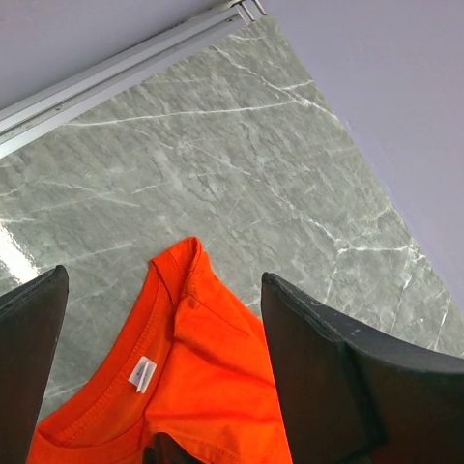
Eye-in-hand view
1. Assuming the gripper does not move, does the white label need to slide leftward to line up with it?
A) No
B) Yes
A
2. Is the cloth at column 209, row 396 offset to the right relative to the end effector?
A) No
B) Yes
B
3. do the fingertips undershoot the cloth at column 209, row 396 when the gripper goes 10mm forward?
A) Yes
B) No
A
